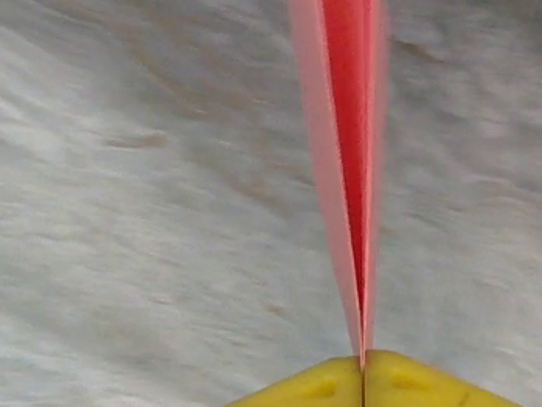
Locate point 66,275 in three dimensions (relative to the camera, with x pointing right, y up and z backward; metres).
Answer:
(-0.083, -0.029, -0.266)

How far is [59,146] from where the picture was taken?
26.6 cm

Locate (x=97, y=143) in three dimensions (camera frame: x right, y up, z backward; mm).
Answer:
(-72, 25, -264)

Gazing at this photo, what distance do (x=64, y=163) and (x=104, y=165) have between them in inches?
0.66

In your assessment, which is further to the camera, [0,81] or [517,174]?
[0,81]

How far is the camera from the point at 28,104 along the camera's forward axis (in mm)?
267

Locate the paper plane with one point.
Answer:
(342, 47)

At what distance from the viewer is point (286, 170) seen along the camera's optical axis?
257 mm

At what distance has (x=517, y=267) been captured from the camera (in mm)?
248

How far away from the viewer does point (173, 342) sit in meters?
0.26

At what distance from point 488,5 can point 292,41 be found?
8.6cm

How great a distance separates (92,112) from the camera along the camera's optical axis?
264 mm

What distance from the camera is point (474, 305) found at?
0.819 ft

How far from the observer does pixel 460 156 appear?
24.9cm

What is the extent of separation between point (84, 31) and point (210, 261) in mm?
111

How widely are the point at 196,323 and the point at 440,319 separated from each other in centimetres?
10.1
